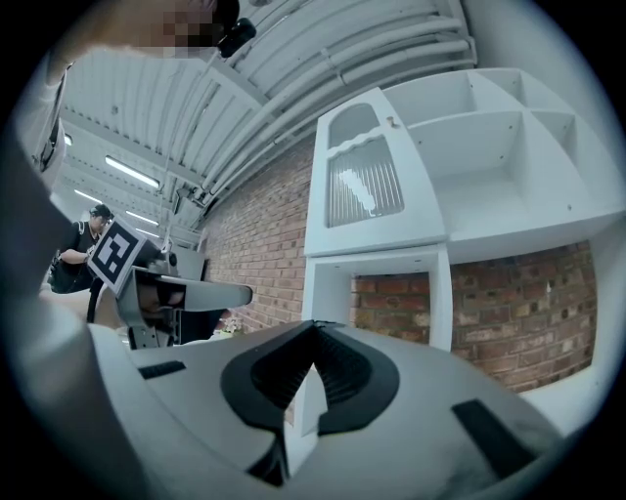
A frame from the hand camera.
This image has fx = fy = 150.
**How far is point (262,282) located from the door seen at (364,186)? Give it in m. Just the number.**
0.878

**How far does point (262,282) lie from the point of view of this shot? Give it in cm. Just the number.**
95.9

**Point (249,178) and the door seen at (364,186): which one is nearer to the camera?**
door seen at (364,186)

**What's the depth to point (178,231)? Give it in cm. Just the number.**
215.9

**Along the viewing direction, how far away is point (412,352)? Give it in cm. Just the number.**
5.7

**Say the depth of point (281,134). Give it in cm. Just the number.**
122.6

